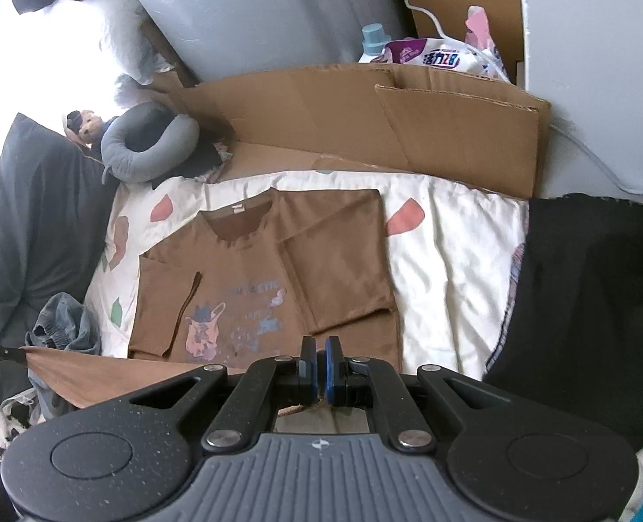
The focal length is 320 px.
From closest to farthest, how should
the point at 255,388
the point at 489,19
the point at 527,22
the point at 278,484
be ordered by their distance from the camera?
the point at 278,484, the point at 255,388, the point at 527,22, the point at 489,19

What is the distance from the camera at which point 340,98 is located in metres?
0.507

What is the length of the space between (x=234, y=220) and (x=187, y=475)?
2.133 feet

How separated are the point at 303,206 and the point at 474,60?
39.7 cm

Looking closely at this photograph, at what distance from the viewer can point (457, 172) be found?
494mm

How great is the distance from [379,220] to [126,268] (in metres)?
0.644

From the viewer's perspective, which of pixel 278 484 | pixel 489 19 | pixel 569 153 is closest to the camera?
pixel 278 484

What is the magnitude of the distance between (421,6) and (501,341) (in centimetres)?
64.0

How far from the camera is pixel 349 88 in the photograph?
1.560 feet

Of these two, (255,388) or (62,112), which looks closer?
(255,388)

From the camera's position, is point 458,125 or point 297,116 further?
point 297,116

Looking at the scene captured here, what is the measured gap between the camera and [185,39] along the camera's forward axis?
1.942 feet

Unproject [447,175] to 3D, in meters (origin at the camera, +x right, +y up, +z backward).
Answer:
(0.218, 0.148, -0.519)

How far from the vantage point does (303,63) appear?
0.539m

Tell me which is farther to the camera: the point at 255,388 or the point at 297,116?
the point at 297,116

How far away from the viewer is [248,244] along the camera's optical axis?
0.614 metres

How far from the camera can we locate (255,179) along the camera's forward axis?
0.706 m

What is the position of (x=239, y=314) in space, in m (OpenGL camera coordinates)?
(-0.143, -0.092, -0.548)

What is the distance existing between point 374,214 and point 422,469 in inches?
20.09

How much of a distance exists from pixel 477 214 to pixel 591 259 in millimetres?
203

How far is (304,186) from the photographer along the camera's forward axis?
643mm

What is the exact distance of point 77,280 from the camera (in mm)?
766

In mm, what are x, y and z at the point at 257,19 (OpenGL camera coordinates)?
(-120, 454, -475)
